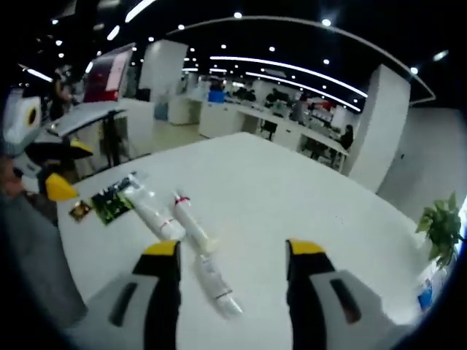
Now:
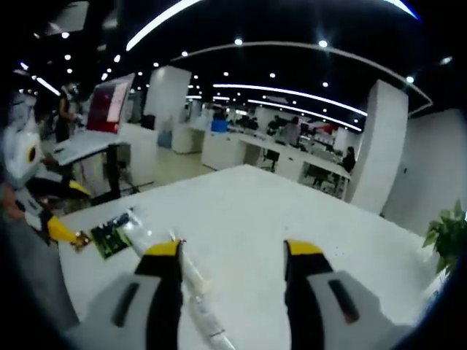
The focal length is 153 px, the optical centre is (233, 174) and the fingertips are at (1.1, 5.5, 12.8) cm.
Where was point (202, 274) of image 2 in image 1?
[207, 233]
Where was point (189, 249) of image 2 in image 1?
[193, 208]
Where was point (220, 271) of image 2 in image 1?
[224, 230]
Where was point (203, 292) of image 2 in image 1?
[208, 251]
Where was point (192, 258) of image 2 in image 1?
[196, 217]
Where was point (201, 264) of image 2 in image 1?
[205, 222]
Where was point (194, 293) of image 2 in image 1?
[199, 252]
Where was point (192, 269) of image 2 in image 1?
[196, 228]
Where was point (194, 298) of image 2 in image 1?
[199, 257]
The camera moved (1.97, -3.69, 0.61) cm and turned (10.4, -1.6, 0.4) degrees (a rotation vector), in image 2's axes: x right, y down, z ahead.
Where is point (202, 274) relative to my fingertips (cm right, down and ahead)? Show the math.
Match in image 1: (207, 233)
Lens distortion: too large to triangulate
Estimated depth: about 26.5 cm
Right of the camera: about -6.5 cm
Down from the camera: about 21.1 cm
From the fingertips = (right, down, depth) - fingertips = (-6.5, 21.1, 26.5) - (1.1, 5.5, 12.8) = (-7.6, 15.6, 13.7) cm
Is that point where the fingertips would close? no
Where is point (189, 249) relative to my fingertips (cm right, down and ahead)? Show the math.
Match in image 1: (193, 208)
Lens distortion: too large to triangulate
Estimated depth: about 32.6 cm
Right of the camera: about -10.7 cm
Down from the camera: about 18.0 cm
From the fingertips = (right, down, depth) - fingertips = (-10.7, 18.0, 32.6) - (1.1, 5.5, 12.8) = (-11.8, 12.5, 19.8) cm
Is that point where the fingertips would close? no
